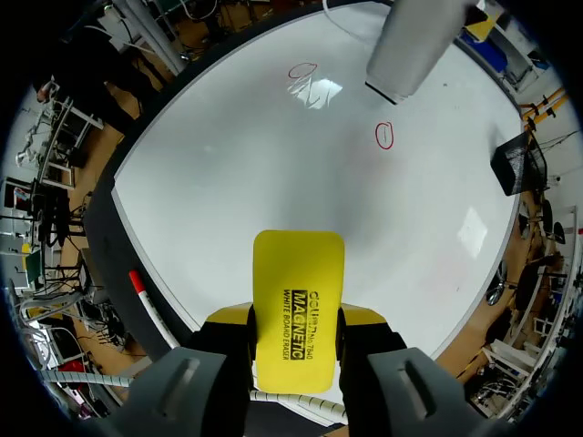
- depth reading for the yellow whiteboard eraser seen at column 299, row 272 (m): 0.10
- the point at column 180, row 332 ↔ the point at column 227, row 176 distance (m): 0.22
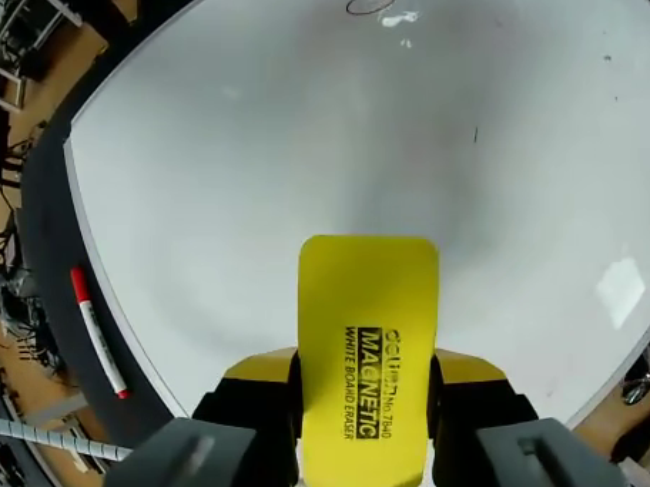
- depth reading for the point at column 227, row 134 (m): 0.22
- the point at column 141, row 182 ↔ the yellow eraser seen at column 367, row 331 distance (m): 0.24
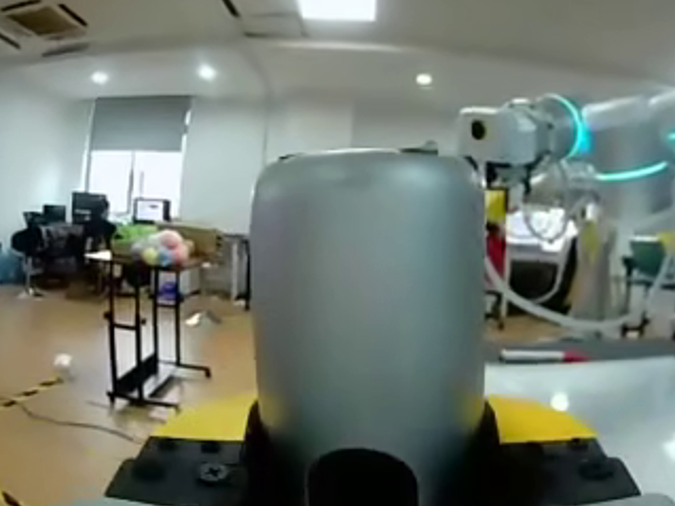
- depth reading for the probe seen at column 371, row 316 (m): 0.08
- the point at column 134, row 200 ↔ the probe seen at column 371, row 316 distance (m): 5.41
